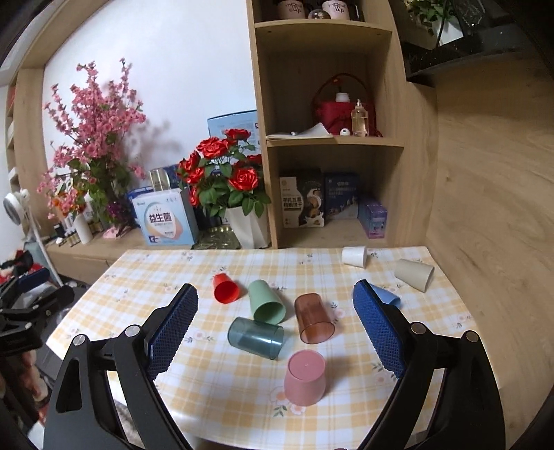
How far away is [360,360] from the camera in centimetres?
33.4

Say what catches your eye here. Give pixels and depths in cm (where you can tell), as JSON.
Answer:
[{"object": "white cup", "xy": [354, 256], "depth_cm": 57.9}, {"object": "light green cup", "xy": [266, 302]}, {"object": "checked tablecloth", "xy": [215, 374], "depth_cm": 33.6}, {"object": "beige cup", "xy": [414, 274], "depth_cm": 46.1}, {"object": "low wooden cabinet", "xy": [104, 249], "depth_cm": 93.3}, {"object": "red rose pot", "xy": [248, 227], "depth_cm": 71.8}]

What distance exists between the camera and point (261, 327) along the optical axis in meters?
0.37

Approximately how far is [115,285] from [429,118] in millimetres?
1179

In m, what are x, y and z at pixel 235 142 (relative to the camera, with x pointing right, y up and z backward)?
(-0.115, 0.263, -0.599)

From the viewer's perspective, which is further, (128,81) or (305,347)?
(128,81)

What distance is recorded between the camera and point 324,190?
892 mm

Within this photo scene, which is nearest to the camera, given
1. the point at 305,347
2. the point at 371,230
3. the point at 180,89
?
the point at 305,347

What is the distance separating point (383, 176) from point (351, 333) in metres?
0.60

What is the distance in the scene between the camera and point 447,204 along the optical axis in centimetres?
48.5

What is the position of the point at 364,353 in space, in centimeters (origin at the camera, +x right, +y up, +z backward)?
(18.0, -24.5, -34.6)

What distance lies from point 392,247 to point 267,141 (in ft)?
1.81

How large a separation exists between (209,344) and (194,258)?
381 mm

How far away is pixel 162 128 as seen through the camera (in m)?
0.94

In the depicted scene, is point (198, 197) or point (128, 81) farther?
point (128, 81)

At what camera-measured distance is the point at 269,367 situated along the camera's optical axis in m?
0.35

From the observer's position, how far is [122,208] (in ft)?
3.42

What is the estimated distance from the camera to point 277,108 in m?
0.82
